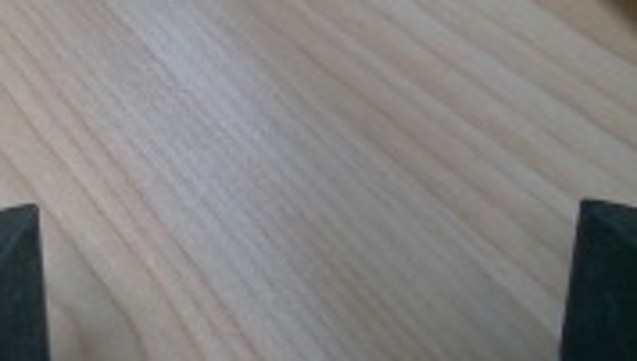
(1) Give the depth of the point at (x=538, y=41) relative to the camera. [centimeters] Don't use digits.
Solution: Fourteen centimetres
(2) I'd like the distance from the camera to the point at (x=23, y=269). [centimeters] Don't use digits.
Solution: Eight centimetres
(3) Based on this photo, what's the distance between the point at (x=23, y=137) and the point at (x=416, y=105)? [centimeters] Don't use digits.
Solution: Six centimetres
(4) Verify: the point at (x=205, y=5) has smaller depth from the camera than the point at (x=506, y=355).
Solution: No
